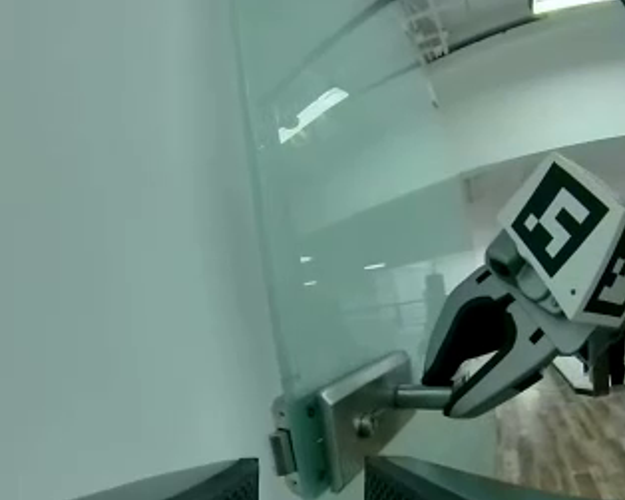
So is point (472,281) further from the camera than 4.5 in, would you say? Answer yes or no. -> yes
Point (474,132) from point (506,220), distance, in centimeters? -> 300.2 cm
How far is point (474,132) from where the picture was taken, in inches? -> 103.8 in
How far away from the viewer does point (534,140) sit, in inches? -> 94.2 in
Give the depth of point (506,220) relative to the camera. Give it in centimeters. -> 20.1 cm
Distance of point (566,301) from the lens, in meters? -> 0.146 m
